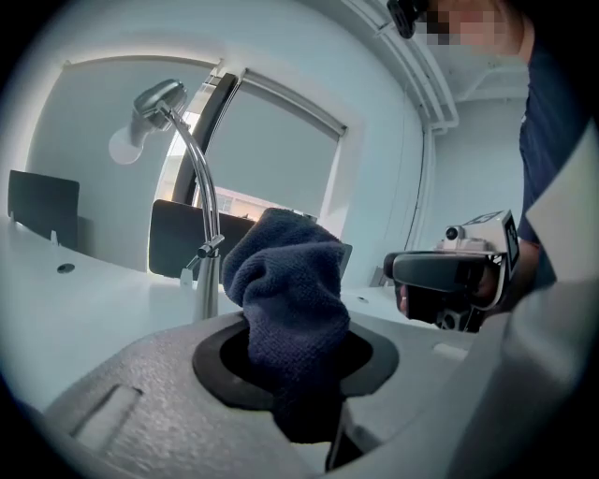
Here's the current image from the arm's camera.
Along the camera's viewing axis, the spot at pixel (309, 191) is 81.2 cm out.
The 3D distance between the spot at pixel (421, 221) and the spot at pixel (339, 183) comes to 116.4 cm.
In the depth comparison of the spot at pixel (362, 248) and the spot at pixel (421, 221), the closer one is the spot at pixel (362, 248).
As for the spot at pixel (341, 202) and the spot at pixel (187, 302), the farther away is the spot at pixel (341, 202).
